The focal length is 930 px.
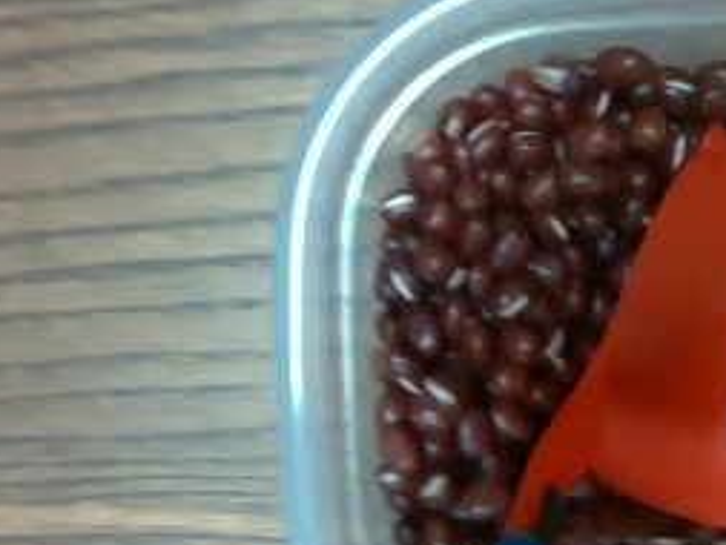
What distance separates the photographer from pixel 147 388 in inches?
8.22

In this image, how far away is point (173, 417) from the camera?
208mm

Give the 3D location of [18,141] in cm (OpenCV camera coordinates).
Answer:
(-7.1, -2.7, 21.1)

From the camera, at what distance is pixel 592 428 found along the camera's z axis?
0.436ft

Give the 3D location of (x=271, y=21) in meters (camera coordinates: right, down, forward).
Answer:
(-0.018, -0.052, 0.201)

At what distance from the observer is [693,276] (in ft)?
0.423

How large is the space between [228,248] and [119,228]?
0.077ft

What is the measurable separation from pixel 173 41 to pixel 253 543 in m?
0.108

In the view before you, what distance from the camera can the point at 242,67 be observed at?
20.2cm

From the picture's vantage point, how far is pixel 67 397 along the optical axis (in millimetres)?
212

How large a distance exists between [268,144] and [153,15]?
0.116ft

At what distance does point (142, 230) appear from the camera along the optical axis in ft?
0.681

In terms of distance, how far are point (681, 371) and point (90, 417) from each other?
0.134 m

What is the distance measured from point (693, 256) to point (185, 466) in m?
0.124

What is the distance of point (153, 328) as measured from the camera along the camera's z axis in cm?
20.8

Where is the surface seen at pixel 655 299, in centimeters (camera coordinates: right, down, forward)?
(4.2, 0.4, 13.0)

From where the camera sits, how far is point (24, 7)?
0.688 ft

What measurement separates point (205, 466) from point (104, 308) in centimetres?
4.0
